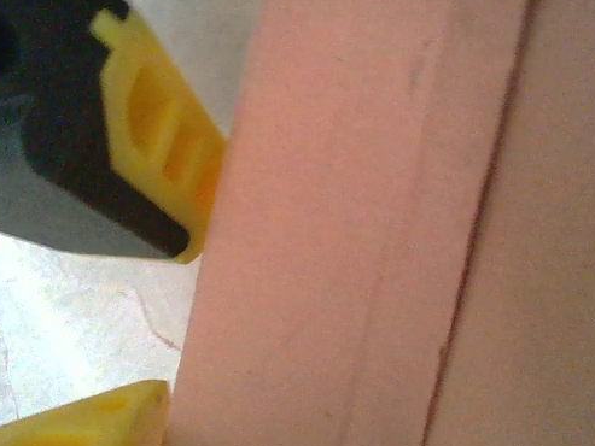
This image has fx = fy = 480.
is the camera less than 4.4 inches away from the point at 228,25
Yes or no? No
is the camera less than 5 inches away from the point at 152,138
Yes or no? Yes
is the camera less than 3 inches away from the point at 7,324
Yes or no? No
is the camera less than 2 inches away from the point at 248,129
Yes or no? No
